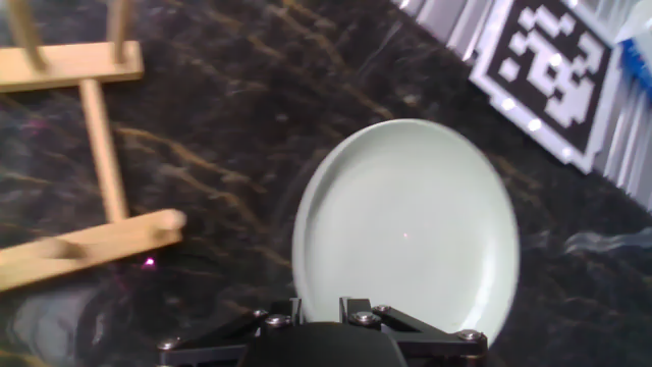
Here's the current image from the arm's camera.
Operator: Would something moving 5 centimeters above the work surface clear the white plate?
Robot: yes
